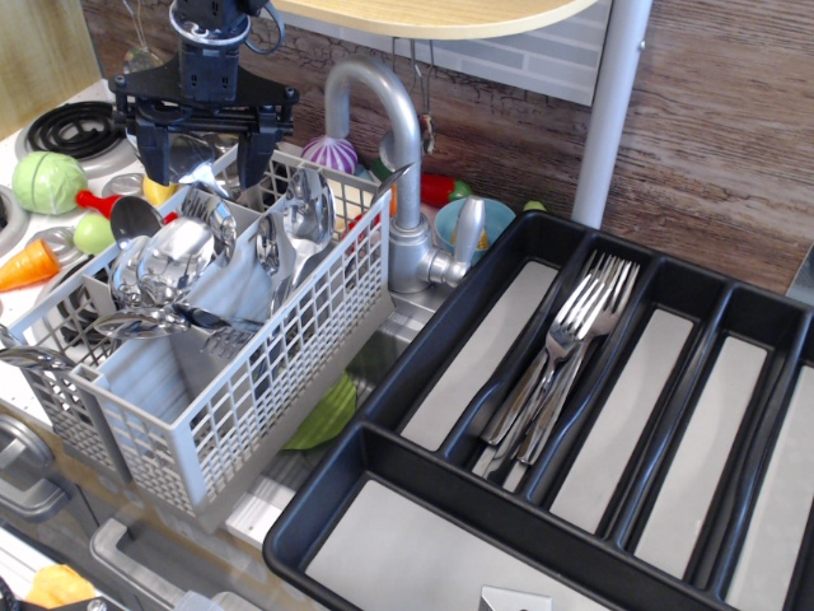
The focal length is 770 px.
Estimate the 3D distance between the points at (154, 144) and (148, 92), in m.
0.032
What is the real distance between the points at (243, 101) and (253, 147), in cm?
3.0
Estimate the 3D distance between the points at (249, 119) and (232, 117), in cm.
1.0
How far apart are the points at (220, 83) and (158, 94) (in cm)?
3.5
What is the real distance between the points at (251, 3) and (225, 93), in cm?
5.9
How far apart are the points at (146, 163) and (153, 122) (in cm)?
3.1
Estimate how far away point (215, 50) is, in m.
0.399
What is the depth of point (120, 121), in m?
0.432
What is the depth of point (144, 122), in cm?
42.5
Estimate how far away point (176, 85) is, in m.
0.425
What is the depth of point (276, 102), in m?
0.439
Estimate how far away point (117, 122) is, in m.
0.433
